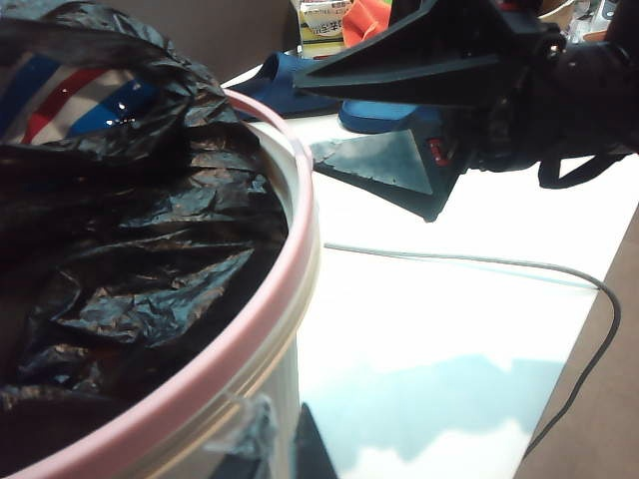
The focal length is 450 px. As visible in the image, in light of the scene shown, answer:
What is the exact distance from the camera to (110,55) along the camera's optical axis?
20.2cm

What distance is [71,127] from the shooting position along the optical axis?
21.0cm

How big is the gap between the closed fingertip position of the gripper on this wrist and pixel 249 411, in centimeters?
7.7

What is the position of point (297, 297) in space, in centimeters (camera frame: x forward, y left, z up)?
(17.8, 1.2, -2.3)

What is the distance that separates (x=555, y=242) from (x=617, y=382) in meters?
0.96

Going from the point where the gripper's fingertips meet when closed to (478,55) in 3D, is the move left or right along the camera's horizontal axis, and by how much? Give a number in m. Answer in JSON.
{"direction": "right", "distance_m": 0.074}

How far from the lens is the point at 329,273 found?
0.53 m

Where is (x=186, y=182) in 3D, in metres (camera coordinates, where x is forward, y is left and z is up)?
(0.205, 0.064, 0.026)

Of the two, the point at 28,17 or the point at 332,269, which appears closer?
the point at 28,17

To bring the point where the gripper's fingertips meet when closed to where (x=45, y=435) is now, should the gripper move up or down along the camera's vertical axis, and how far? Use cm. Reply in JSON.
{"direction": "down", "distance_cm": 2.2}

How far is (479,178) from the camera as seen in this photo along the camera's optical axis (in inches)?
25.82

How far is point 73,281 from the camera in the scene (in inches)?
6.54

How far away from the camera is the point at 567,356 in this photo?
1.445 ft

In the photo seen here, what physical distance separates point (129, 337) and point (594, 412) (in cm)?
136.4

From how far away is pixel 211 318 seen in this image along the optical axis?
172 mm

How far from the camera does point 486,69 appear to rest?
18.0cm

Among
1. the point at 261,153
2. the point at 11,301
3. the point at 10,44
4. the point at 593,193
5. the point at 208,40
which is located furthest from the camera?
the point at 208,40

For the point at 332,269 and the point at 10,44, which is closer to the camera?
the point at 10,44

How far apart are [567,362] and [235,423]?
15.19 inches

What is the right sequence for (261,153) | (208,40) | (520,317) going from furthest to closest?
(208,40), (520,317), (261,153)

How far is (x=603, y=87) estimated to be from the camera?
210mm

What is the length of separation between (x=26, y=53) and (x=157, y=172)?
3.02 inches

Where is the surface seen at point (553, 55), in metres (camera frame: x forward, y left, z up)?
(0.204, -0.101, 0.083)

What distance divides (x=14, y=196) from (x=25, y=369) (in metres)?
0.06

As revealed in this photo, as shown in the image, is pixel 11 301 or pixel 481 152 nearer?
pixel 11 301

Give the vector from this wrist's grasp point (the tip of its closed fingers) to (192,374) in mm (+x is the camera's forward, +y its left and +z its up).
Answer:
(42, 32, -3)

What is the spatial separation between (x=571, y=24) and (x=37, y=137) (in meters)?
1.07
